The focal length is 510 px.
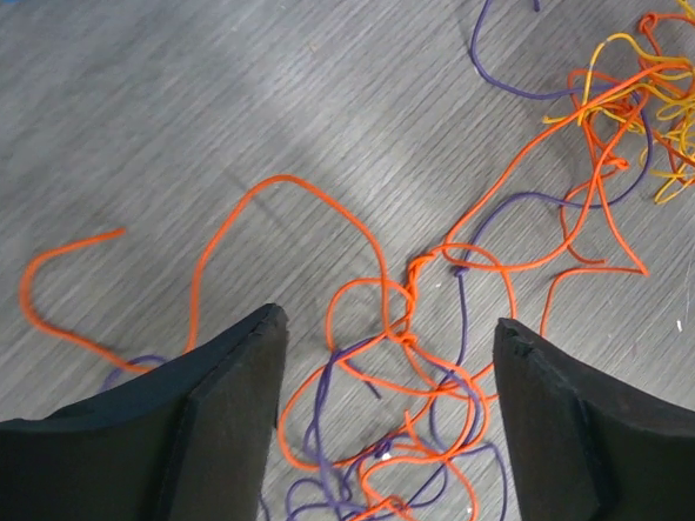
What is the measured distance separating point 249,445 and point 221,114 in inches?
4.46

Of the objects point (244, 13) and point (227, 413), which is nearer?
point (227, 413)

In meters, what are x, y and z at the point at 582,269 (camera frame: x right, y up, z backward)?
(0.117, -0.005, -0.241)

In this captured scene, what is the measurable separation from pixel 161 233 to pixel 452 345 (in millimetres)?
130

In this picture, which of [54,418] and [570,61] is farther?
[570,61]

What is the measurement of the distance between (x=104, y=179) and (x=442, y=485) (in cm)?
19.8

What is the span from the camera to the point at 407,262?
21.3cm

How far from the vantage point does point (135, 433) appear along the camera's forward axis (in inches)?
2.61

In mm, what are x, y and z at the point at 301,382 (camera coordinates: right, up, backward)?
(-18, -50, -210)

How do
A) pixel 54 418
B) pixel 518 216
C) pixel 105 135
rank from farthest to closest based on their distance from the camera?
pixel 518 216, pixel 105 135, pixel 54 418

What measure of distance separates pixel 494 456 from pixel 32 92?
9.58 inches

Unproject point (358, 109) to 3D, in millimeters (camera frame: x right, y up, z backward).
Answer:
(5, 57, -193)

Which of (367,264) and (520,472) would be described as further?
(367,264)

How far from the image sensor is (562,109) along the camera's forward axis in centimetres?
22.0

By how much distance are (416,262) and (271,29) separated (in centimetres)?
10.2

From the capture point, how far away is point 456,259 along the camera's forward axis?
220 millimetres

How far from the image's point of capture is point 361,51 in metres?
0.188

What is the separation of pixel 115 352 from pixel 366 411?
10.2 cm

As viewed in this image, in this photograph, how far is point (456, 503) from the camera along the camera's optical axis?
0.821ft

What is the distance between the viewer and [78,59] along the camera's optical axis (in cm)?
16.4

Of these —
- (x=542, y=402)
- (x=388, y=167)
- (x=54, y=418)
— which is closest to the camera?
(x=54, y=418)

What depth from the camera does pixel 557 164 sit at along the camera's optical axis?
0.740 ft

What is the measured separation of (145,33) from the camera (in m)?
0.167
